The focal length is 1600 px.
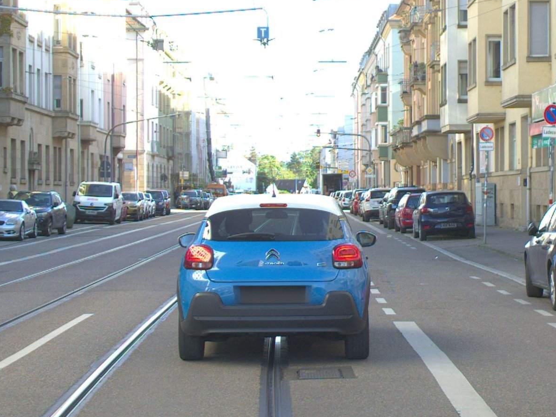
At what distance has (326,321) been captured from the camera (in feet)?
43.3

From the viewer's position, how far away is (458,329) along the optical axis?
695 inches

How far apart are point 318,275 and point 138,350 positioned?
9.04ft

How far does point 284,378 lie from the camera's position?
43.6ft

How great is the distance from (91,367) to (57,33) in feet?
218

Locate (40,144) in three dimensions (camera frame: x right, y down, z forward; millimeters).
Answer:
(-10918, -2903, 73952)

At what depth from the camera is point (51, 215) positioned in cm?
5363

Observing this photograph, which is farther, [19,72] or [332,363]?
[19,72]

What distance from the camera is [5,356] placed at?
14.6 metres

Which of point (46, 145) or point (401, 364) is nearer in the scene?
point (401, 364)

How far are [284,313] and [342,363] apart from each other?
1092 mm

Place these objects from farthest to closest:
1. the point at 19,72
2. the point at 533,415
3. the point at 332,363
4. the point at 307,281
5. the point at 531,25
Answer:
the point at 19,72 → the point at 531,25 → the point at 332,363 → the point at 307,281 → the point at 533,415

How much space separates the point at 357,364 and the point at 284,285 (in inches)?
45.5

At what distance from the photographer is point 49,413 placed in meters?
11.0

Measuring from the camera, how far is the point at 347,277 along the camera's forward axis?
13.3 m

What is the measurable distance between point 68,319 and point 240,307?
5.85 m

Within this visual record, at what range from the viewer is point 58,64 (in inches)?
3108

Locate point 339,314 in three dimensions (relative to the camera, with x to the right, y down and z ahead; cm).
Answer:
(51, 87, 1329)

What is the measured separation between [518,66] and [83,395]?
39441 millimetres

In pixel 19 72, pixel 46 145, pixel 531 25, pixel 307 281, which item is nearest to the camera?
pixel 307 281

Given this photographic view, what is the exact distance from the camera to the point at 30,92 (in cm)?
6596

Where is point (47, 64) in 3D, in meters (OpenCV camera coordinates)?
(-10.91, -6.80, 76.38)

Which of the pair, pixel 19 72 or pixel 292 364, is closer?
pixel 292 364
